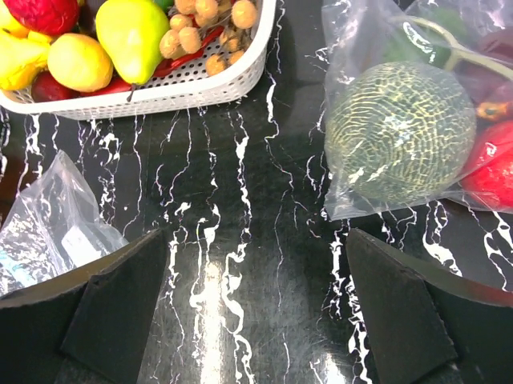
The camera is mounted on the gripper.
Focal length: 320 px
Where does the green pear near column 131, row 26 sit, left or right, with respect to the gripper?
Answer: Left.
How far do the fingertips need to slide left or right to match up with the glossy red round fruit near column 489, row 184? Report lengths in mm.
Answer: 191 mm right.
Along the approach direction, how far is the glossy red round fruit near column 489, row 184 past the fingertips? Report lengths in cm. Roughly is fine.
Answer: 9 cm.
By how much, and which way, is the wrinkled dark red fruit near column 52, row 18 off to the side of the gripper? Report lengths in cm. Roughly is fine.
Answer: 21 cm left.
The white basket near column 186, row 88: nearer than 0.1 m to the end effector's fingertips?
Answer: No.
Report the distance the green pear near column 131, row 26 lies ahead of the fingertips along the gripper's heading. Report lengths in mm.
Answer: 241 mm.
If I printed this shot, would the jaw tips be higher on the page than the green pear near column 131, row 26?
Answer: No.
